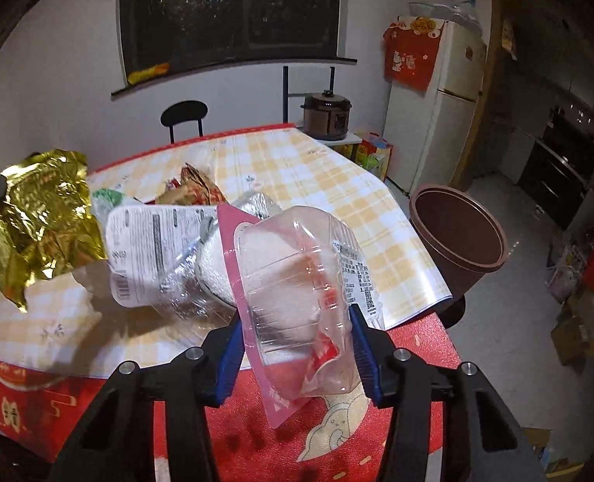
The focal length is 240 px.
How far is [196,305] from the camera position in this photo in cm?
20.9

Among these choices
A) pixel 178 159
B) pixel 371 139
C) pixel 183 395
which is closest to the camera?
pixel 183 395

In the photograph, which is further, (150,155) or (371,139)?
(371,139)

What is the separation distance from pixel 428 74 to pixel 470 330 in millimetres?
1514

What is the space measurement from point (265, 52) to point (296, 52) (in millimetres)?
220

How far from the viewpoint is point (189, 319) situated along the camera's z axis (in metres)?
0.209

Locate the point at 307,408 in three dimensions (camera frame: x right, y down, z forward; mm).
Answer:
(10, 158, 184)

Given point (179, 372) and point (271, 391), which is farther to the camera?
point (271, 391)

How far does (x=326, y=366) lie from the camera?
0.103 m

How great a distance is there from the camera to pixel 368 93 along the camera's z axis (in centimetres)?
155.2

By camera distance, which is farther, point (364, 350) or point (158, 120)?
point (158, 120)

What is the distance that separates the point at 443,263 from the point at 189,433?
0.449 meters

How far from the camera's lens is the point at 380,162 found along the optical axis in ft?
5.228

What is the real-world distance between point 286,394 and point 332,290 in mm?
63

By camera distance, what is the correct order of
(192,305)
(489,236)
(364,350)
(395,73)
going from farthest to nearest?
(395,73), (489,236), (192,305), (364,350)

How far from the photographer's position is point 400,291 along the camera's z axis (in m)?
0.257

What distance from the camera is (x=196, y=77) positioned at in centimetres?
105.5

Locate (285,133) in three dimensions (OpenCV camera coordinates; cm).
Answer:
(-3.2, -30.0, 61.5)

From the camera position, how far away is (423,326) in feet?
0.774

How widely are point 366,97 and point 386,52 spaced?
43.5 centimetres

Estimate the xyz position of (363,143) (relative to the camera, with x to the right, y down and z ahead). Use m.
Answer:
(0.521, -0.767, 1.715)

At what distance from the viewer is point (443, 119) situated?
118.5cm

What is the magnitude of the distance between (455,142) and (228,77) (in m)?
1.607
